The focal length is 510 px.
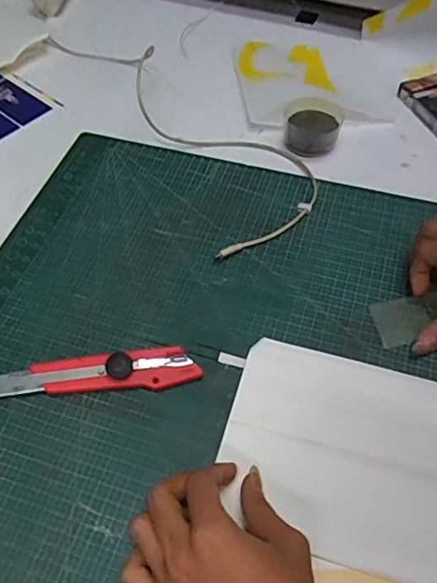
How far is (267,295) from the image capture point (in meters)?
0.465

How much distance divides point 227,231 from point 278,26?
40.7 centimetres

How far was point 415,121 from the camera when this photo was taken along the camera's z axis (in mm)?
616

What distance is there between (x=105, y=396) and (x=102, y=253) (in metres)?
0.156

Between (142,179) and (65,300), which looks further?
(142,179)

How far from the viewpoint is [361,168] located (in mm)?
571

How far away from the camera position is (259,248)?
1.627ft

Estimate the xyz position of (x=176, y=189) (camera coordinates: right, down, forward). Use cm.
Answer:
(-4.5, -10.8, 55.1)

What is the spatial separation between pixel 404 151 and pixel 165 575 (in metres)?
0.504

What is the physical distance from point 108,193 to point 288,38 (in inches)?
15.52

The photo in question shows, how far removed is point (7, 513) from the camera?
1.129 feet

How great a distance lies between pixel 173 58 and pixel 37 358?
1.566 feet

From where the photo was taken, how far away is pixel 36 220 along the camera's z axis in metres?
0.522

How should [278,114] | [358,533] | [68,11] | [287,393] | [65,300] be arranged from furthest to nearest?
[68,11], [278,114], [65,300], [287,393], [358,533]

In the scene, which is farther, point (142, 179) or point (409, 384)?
point (142, 179)

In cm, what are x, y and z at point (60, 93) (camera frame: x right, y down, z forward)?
(-20.6, -25.6, 67.2)

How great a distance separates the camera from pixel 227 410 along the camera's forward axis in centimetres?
39.5

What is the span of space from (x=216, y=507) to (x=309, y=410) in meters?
0.124

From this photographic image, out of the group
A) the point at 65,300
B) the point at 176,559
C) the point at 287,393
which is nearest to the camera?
the point at 176,559

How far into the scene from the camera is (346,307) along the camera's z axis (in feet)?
1.504

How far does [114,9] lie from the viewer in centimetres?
77.3

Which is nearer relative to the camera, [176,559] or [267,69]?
[176,559]

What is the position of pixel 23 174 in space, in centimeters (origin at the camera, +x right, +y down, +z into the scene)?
(-21.7, -13.0, 56.7)
